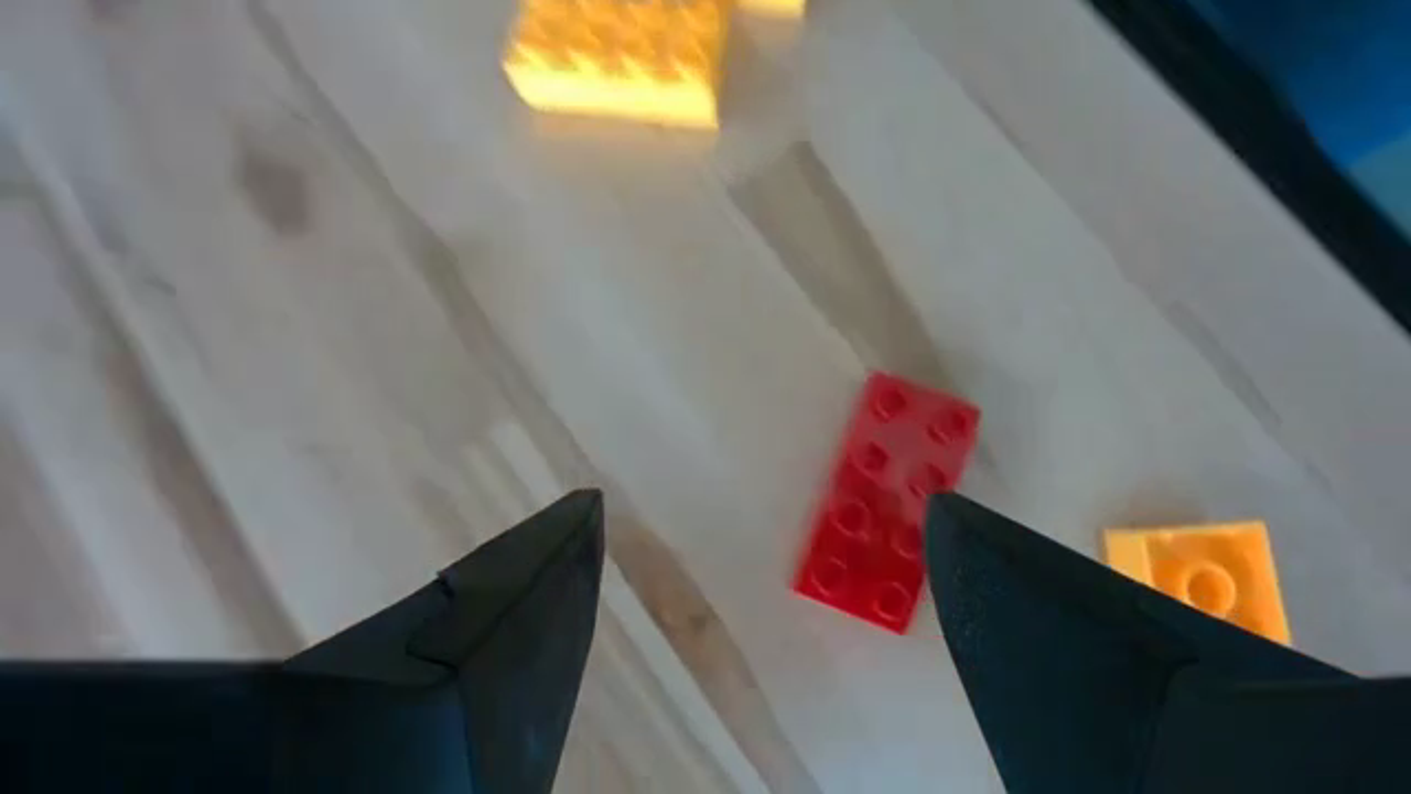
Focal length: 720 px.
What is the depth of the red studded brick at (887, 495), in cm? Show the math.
Real size ≈ 6.3 cm
Edge pixels: (847, 611), (925, 389)
Apparent size = √((925 − 847)² + (611 − 389)²) = 235 px
Distance from the camera = focal length × real size / apparent size = 720 × 6.3 / 235 = 19.3 cm
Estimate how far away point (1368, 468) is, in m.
0.203
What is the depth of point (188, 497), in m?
0.217
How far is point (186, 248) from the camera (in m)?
0.231
